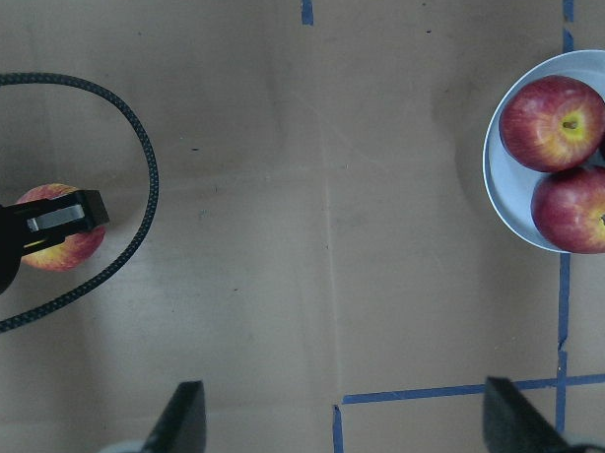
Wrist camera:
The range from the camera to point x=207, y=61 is 0.414 meters.
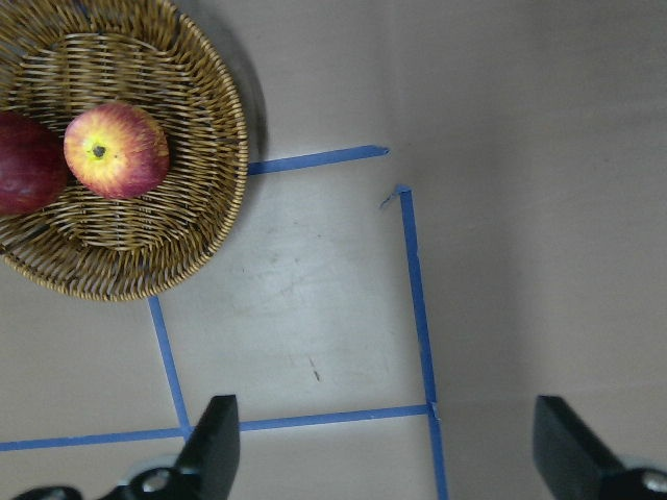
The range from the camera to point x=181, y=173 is 0.407 meters.
